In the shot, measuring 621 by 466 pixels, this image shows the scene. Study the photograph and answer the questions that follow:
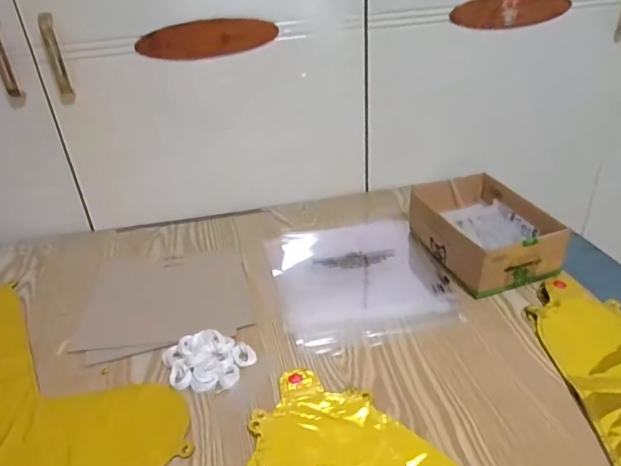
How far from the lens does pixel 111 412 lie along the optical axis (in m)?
0.489

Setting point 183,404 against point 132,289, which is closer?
point 183,404

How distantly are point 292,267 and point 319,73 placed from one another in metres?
0.320

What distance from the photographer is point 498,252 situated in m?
0.584

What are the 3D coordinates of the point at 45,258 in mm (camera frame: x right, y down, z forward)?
(-393, 38, 735)

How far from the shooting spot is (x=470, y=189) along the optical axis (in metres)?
0.733

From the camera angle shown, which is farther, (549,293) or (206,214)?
(206,214)

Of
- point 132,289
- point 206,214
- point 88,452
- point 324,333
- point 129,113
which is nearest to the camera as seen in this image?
point 88,452

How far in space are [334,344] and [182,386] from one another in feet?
0.547

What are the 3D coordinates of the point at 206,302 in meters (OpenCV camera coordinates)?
(-0.132, 0.089, 0.631)

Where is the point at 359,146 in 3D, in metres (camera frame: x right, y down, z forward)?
(0.083, -0.147, 0.842)

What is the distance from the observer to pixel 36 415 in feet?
1.614

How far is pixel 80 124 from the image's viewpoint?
2.371ft

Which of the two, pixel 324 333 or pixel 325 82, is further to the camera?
pixel 325 82

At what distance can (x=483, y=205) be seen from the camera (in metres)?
0.722

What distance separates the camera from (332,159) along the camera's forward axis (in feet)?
2.786

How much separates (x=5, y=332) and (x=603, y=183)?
1.433 m

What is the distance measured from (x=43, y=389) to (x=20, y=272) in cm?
25.2

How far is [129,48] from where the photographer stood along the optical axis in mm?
694

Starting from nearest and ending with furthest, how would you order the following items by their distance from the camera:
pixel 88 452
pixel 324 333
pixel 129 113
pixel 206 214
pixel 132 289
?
pixel 88 452 → pixel 324 333 → pixel 132 289 → pixel 129 113 → pixel 206 214

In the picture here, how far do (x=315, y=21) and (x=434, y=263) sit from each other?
404 millimetres

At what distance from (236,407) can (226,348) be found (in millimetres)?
72

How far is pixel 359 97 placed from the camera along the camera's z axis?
0.803 meters
